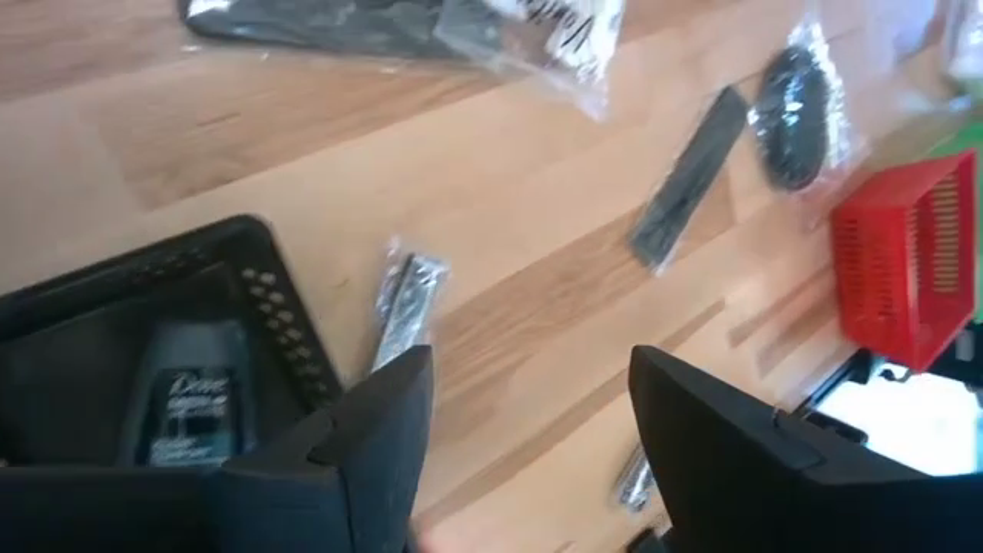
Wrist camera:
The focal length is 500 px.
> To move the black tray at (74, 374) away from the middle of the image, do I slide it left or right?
left
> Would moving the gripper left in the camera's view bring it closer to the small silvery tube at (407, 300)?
yes
